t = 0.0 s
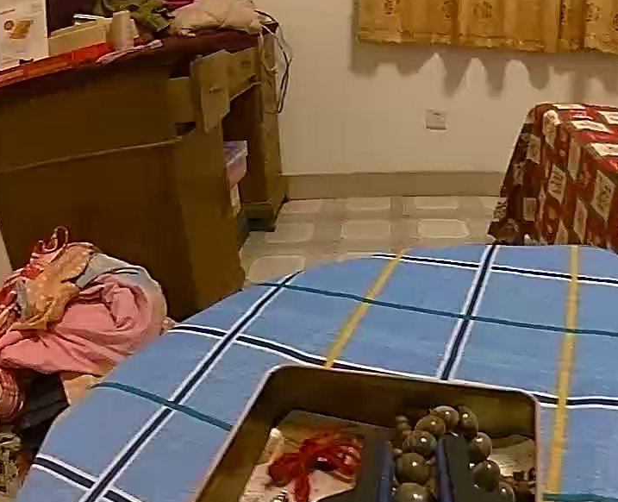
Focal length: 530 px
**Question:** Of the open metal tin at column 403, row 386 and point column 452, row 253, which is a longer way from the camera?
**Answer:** Point column 452, row 253.

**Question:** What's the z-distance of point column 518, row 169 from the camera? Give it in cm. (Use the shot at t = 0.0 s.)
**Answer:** About 140.1 centimetres.

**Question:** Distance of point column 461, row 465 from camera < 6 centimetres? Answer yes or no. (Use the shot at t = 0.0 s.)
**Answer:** No.

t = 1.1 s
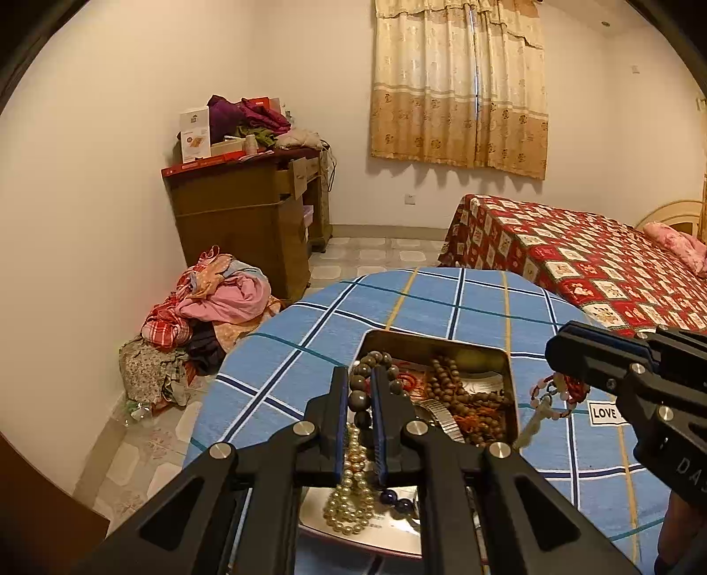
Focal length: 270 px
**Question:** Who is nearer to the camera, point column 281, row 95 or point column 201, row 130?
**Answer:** Point column 201, row 130.

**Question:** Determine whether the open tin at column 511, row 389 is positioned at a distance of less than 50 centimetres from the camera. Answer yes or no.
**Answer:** Yes.

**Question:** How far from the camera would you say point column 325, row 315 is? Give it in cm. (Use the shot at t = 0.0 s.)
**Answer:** About 40.1 centimetres.

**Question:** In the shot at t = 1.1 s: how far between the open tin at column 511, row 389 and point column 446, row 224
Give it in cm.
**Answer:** About 218.9 centimetres.

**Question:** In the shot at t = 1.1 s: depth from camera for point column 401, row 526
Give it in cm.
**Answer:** About 14.4 centimetres.

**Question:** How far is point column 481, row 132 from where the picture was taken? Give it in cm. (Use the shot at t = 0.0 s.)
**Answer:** About 215.4 centimetres.

